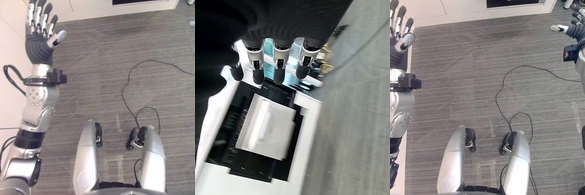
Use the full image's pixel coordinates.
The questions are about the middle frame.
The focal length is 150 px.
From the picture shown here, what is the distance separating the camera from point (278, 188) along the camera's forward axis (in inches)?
34.22

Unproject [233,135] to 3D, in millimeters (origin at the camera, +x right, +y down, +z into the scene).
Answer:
(-337, 223, 794)

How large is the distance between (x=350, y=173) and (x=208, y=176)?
2.315ft

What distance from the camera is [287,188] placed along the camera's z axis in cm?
89.7

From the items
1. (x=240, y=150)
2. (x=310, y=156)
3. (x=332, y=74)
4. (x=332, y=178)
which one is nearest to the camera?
(x=240, y=150)

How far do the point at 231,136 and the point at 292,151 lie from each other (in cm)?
40.9

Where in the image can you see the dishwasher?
[265, 129]

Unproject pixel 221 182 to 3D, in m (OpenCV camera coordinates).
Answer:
(-0.377, 0.453, 0.720)

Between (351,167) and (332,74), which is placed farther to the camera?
(332,74)

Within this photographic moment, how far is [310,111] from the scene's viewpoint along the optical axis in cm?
108.2

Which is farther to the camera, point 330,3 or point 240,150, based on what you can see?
point 240,150

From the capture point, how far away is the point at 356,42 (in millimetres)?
1087

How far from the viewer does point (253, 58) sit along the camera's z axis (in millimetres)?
135

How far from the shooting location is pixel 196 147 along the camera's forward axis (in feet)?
0.219

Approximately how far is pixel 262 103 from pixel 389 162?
1.885ft

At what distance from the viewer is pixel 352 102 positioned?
35.89 inches

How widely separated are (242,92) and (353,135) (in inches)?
25.67

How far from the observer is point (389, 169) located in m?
0.645
